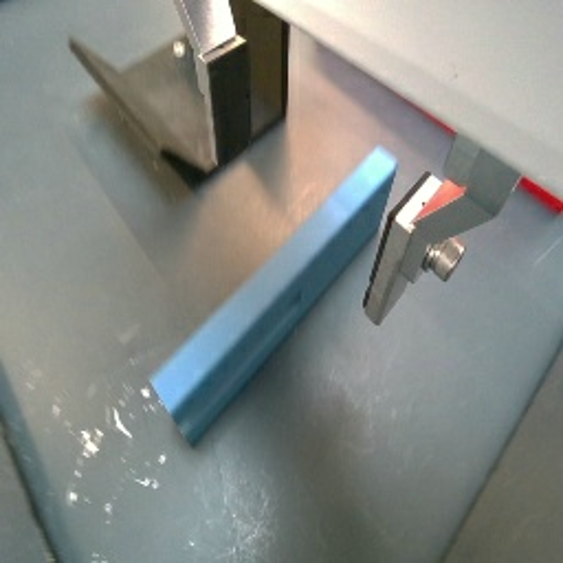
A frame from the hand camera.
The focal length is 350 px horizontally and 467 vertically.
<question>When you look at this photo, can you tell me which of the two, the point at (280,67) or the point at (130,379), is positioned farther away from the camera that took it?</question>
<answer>the point at (280,67)</answer>
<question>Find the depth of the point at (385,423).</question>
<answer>17.0 centimetres</answer>
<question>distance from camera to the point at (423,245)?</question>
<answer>10.3 centimetres</answer>
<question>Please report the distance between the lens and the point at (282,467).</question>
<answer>16.1 centimetres</answer>
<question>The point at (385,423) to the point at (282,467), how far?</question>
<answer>5.4 centimetres</answer>
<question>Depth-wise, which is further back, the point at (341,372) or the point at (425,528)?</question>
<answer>the point at (341,372)</answer>
